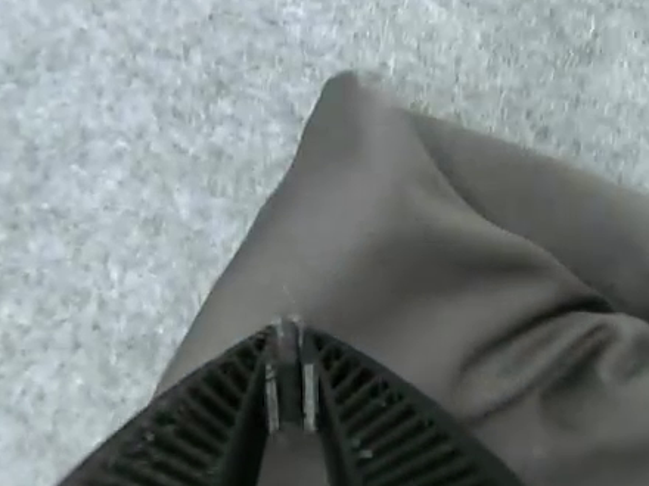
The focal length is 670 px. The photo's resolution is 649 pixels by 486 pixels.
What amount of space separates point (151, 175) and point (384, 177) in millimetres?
49

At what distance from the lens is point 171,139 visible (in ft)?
0.461

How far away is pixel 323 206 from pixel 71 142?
53mm

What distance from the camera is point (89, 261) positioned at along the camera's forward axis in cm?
13.9

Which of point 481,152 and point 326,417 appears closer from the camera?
point 326,417

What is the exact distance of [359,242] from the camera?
0.460 ft

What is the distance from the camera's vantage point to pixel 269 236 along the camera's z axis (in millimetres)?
142

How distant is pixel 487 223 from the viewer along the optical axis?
15.3 centimetres

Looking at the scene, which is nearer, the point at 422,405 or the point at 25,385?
the point at 422,405

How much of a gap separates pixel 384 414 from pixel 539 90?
0.313 feet

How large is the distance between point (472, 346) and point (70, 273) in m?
0.089

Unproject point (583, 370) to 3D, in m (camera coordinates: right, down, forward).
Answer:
(0.060, 0.030, 0.157)

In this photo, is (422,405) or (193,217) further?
(193,217)

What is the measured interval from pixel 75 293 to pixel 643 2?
0.150 m

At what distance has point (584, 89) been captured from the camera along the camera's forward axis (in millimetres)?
163

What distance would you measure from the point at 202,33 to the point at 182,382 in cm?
7.4

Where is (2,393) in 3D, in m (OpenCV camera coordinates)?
(-0.067, 0.031, 0.141)

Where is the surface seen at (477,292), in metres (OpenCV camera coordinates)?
(0.035, 0.011, 0.152)

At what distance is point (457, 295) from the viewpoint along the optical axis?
15.1cm

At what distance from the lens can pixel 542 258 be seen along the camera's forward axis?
0.156 metres

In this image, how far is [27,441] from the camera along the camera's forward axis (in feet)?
0.470
